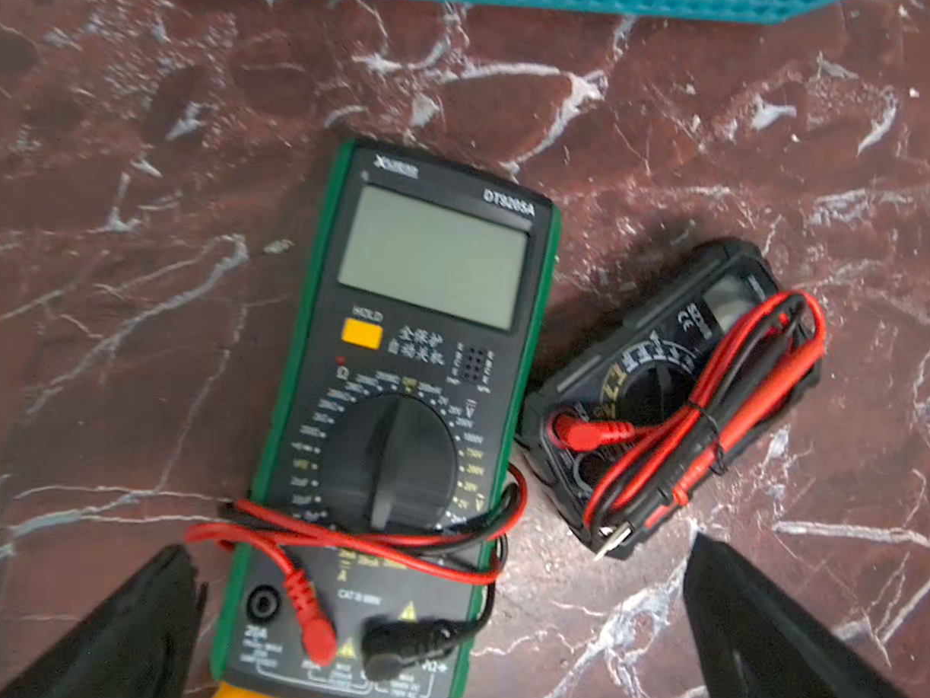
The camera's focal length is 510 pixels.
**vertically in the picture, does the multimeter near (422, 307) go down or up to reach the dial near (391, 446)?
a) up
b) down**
b)

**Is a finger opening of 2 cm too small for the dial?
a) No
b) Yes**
b)

